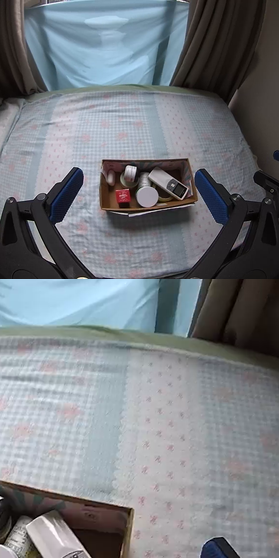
* **viewer distance to the surface at column 133, row 484:** 0.504 m
* **proximity winner the surface at column 122, row 362 vs the surface at column 162, row 322:** the surface at column 122, row 362
* **real distance the surface at column 162, row 322 to the surface at column 118, row 555:** 0.806 m
* **camera depth of the surface at column 40, row 366:** 0.699 m
